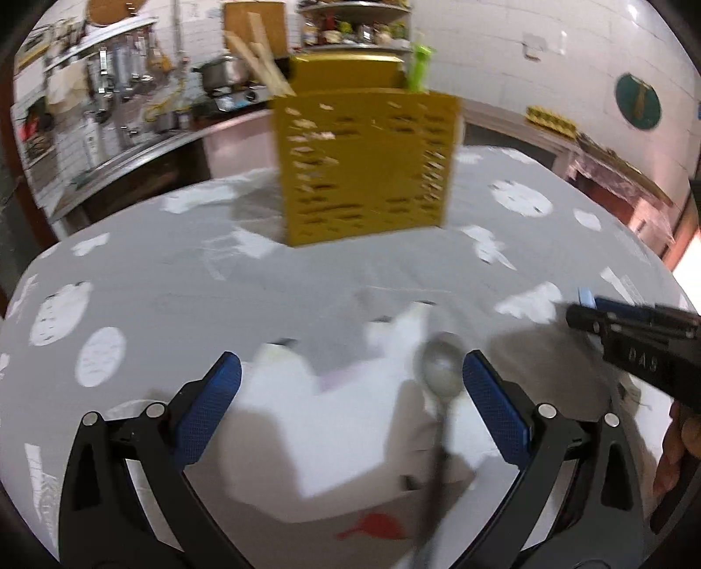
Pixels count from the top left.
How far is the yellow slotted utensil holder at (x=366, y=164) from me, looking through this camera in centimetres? 19.8 cm
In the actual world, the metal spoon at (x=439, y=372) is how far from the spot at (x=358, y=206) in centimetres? 14.6 cm
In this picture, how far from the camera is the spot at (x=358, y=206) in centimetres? 22.3 cm
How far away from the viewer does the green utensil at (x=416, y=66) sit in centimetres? 19.5 cm
